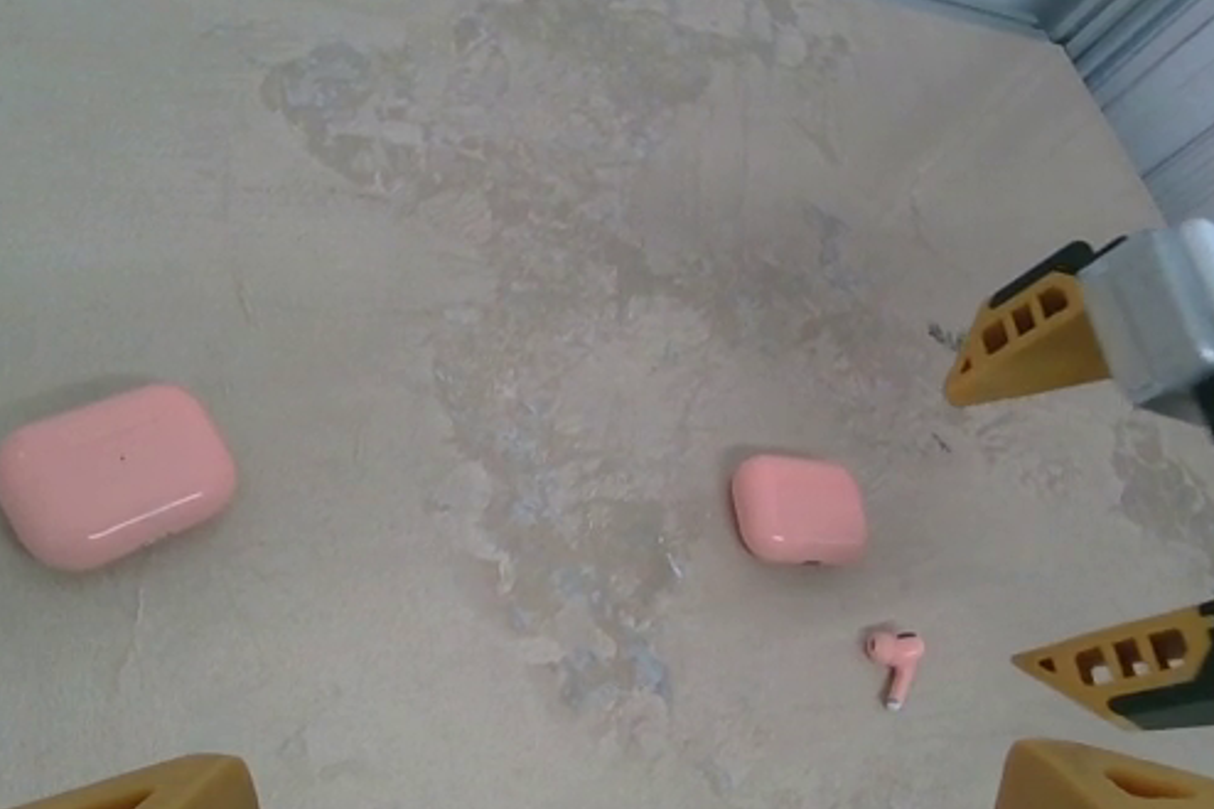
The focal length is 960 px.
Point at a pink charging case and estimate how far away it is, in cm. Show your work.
Location: (799, 507)
Opposite edges: (799, 458), (799, 561)
Apparent size = 561 − 458 = 103 px
Real size ≈ 4.3 cm
Depth = focal length × real size / apparent size = 960 × 4.3 / 103 = 40.1 cm
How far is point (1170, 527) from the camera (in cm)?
54.0
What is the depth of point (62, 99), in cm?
33.4
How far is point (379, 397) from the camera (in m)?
0.341
